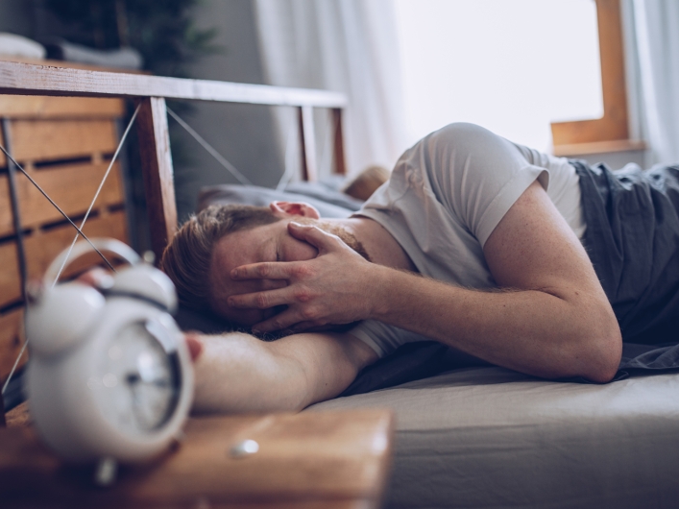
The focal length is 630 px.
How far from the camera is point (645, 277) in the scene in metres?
1.10

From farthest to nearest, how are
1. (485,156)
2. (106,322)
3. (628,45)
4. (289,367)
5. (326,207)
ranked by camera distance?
(628,45), (326,207), (485,156), (289,367), (106,322)

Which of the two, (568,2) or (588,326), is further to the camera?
(568,2)

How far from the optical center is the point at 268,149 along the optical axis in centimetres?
319

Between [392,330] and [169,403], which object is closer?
[169,403]

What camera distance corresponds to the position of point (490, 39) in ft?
9.30

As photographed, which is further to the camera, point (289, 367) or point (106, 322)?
point (289, 367)

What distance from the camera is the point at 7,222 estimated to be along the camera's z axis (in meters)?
1.96

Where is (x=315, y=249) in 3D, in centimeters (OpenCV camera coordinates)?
(-4, -1, 100)

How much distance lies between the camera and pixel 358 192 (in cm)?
185

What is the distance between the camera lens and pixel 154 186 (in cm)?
114

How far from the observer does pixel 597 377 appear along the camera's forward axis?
0.87 meters

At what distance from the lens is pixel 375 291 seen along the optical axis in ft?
3.03

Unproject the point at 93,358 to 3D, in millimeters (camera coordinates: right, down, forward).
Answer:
(-169, 72, 436)

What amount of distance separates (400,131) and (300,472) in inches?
101

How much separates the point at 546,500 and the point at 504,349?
0.20 metres

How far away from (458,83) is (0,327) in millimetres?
2096

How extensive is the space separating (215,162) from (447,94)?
3.97ft

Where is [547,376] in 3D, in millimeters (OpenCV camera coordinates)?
(300, 176, 897)

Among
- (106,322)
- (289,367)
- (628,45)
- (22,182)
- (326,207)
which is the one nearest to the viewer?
(106,322)

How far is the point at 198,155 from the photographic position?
3.21m

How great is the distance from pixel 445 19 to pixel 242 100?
163cm

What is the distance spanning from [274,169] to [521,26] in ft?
4.43
